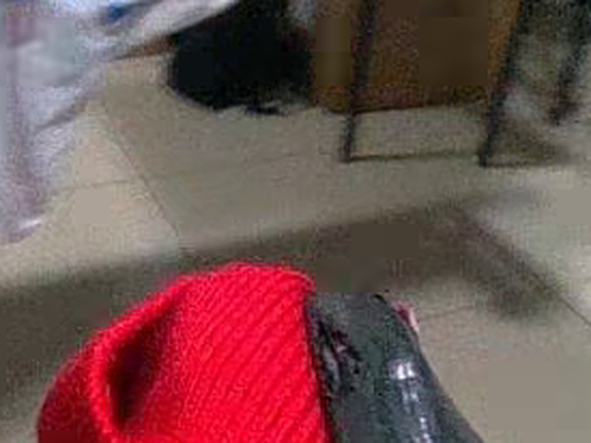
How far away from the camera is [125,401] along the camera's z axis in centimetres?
7.0

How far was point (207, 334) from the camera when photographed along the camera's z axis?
2.77 inches

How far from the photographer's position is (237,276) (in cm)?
7.8

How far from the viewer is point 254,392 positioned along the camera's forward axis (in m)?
0.066

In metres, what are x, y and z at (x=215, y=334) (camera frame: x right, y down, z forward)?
(-0.006, 0.009, 0.070)

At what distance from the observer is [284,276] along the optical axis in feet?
0.259

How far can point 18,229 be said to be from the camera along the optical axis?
25.04 inches

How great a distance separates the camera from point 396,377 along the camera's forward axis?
0.233 feet

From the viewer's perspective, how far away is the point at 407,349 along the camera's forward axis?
0.246 feet

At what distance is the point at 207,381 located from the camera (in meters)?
0.066
